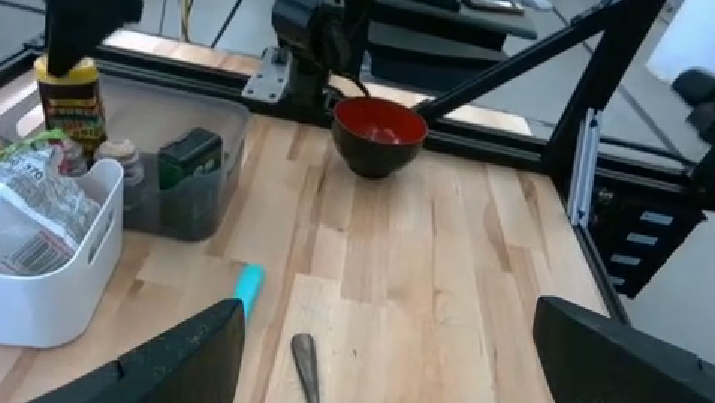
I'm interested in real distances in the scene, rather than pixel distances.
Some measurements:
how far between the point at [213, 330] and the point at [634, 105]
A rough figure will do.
410cm.
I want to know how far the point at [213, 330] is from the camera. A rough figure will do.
9cm.
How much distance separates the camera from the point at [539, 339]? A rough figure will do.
11cm.
